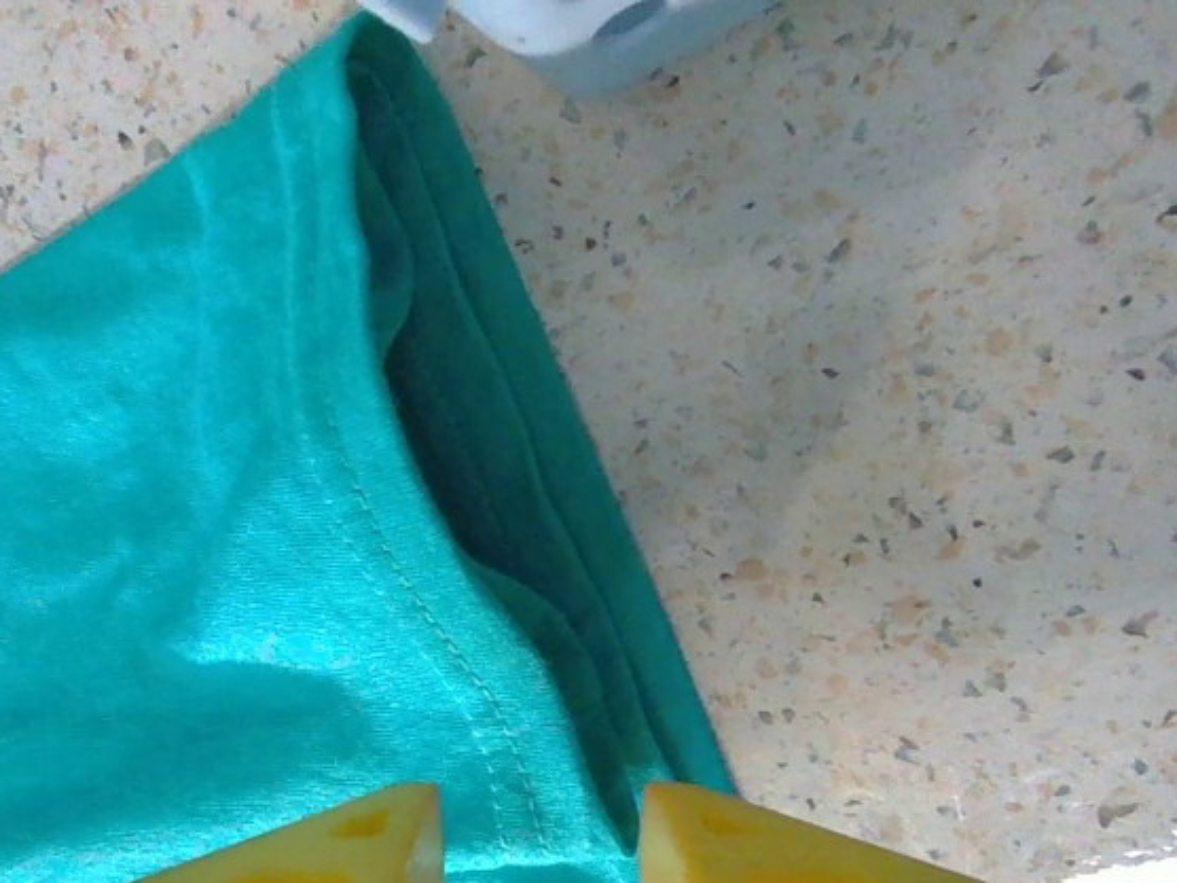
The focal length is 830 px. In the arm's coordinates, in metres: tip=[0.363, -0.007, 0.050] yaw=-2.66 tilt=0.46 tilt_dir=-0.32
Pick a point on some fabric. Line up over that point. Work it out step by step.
Fabric: at (240, 538)
Going straight down, the gripper lands at: (589, 752)
Offset right in the picture: about -0.057 m
Offset up in the picture: about 0.027 m
Picture right, in the arm's axes = (cos(yaw), sin(yaw)) = (cos(-2.66), sin(-2.66)) = (-0.886, -0.463)
Picture up, in the arm's axes = (-sin(yaw), cos(yaw)) = (0.463, -0.886)
Move = offset right * picture right + offset up * picture up = -0.057 * (-0.886, -0.463) + 0.027 * (0.463, -0.886) = (0.063, 0.002) m
New position = tip + move = (0.363, -0.007) + (0.063, 0.002) = (0.426, -0.005) m
Length of the move = sqrt(0.063^2 + 0.002^2) = 0.063 m
Lined up before moving (within 0.02 m)? 0.063 >= 0.02, so no
